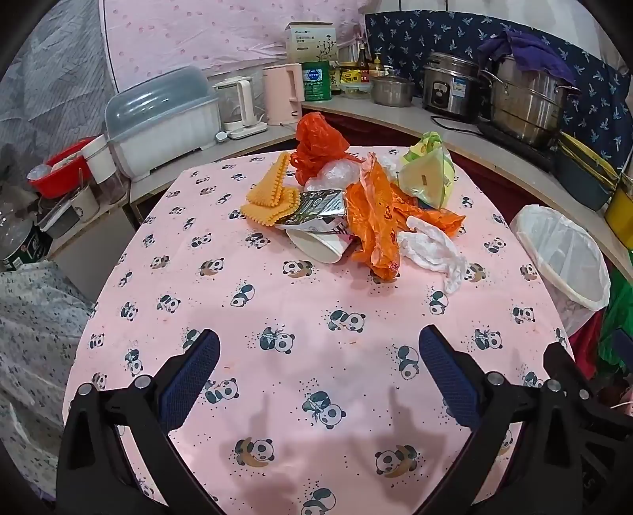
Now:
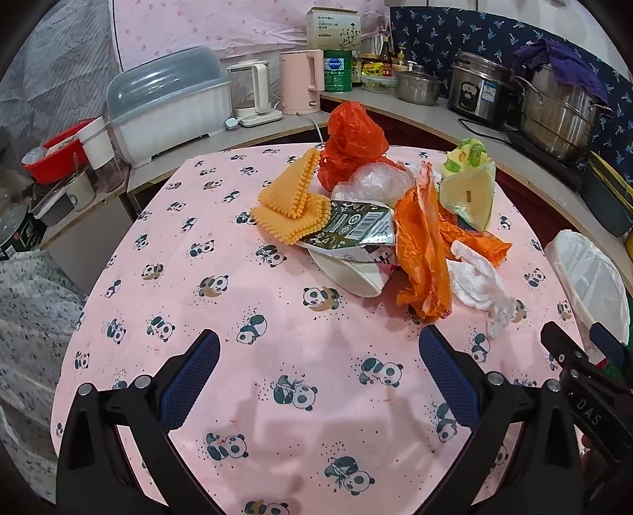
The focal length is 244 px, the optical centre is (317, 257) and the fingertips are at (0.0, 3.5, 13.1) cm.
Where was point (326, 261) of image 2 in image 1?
[300, 238]
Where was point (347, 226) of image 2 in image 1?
[312, 207]
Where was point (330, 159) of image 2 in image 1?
[299, 159]
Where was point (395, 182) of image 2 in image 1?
[355, 173]
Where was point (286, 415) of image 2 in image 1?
[269, 359]
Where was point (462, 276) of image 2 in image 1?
[417, 244]
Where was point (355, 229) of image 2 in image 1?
[316, 208]
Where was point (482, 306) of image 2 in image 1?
[437, 268]
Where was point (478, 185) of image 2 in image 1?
[431, 169]
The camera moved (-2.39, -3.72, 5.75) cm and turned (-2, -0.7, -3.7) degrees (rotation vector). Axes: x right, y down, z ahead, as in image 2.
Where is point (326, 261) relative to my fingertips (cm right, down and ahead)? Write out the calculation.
Match in image 1: (300, 238)
Lens distortion: small
Corrected for the turn = (300, 238) rotated by (2, 0.7, 3.7) degrees = (304, 228)
Parallax in y = 228 - 261 = -33 px
Pixels from centre = 228 - 257 = -29 px
Depth = (focal length · move down - pixels from centre · move ahead) / parallax = (244 · (-3.72) - (-29) · 5.75) / (-33) = (-907.68 - (-166.75)) / (-33) = -740.93 / (-33) = 22.5 cm
Right of the camera = (x - centre x) · depth / focal length = (326 - 317) · 22.5 / 244 = 0.8 cm
Down from the camera = (y - centre y) · depth / focal length = (261 - 257) · 22.5 / 244 = 0.4 cm
From the fingertips = (right, down, depth) - fingertips = (0.8, 0.4, 22.5) - (0.0, 3.5, 13.1) = (0.8, -3.1, 9.4) cm
Would the fingertips close on that exact spot? no
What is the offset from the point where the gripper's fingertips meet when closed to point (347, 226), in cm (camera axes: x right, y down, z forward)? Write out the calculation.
Match in image 1: (312, 207)
Lens distortion: small
Corrected for the turn = (312, 207) rotated by (2, 0.7, 3.7) degrees = (318, 198)
Parallax in x = 318 - 347 = -29 px
Pixels from centre = 318 - 317 = 1 px
Depth = (focal length · move right - pixels from centre · move ahead) / parallax = (244 · (-2.39) - 1 · 5.75) / (-29) = (-583.16 - 5.75) / (-29) = -588.91 / (-29) = 20.3 cm
Right of the camera = (x - centre x) · depth / focal length = (347 - 317) · 20.3 / 244 = 2.5 cm
Down from the camera = (y - centre y) · depth / focal length = (226 - 257) · 20.3 / 244 = -2.6 cm
From the fingertips = (right, down, depth) - fingertips = (2.5, -2.6, 20.3) - (0.0, 3.5, 13.1) = (2.5, -6.1, 7.2) cm
Would the fingertips close on that exact spot? no
